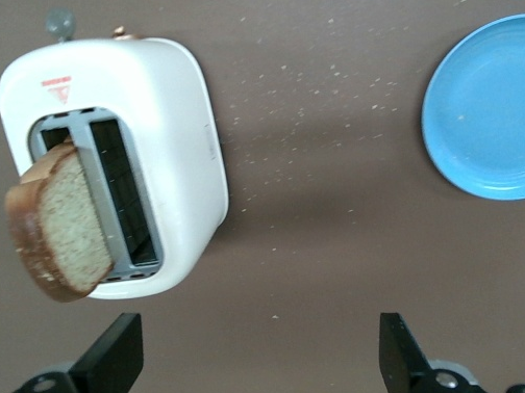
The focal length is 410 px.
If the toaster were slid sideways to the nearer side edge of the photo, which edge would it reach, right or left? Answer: left
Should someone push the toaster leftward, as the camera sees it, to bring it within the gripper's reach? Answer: no
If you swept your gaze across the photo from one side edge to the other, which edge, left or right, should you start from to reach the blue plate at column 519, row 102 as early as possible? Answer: right
